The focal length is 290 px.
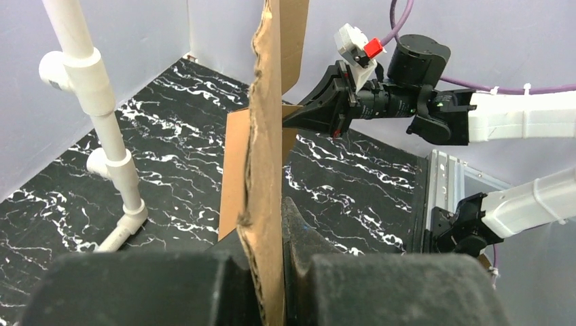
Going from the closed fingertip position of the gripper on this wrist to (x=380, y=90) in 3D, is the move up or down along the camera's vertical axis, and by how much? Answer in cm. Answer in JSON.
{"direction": "up", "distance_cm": 12.7}

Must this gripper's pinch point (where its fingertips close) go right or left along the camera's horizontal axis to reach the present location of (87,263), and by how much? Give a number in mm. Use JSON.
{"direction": "left", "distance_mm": 20}

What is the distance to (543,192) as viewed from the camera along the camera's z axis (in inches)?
16.30

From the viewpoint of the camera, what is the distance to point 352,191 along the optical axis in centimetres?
65.9

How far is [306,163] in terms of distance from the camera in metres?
0.680

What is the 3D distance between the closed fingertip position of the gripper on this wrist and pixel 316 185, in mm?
505

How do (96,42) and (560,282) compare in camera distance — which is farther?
(560,282)

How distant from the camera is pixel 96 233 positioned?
0.494 m

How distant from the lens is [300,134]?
0.733 metres

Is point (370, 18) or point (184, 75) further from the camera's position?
point (184, 75)

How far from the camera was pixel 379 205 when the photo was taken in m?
0.649

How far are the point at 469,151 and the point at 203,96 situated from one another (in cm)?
70.2

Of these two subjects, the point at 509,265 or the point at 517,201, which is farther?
the point at 509,265

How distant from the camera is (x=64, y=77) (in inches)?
11.12

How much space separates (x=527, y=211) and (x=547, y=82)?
12.34 inches

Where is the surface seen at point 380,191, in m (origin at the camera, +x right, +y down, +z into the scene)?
(0.225, 0.060, 0.673)

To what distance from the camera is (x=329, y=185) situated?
25.78 inches

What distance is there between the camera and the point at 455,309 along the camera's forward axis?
0.097ft

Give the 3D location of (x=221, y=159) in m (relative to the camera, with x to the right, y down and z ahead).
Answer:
(-0.133, -0.014, 0.641)

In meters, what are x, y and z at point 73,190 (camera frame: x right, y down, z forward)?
(-0.383, 0.045, 0.532)

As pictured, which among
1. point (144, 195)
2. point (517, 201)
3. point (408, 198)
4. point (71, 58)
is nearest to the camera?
point (71, 58)

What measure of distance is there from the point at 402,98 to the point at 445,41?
27.0 centimetres

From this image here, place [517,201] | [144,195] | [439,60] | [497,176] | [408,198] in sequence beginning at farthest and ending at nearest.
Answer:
[497,176] > [408,198] > [144,195] > [517,201] > [439,60]

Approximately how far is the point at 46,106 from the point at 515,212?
79.9cm

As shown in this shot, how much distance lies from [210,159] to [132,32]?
0.324 m

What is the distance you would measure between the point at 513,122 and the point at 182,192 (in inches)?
21.37

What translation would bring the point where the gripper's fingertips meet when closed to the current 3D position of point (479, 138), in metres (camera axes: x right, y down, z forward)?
(0.272, -0.056, 0.248)
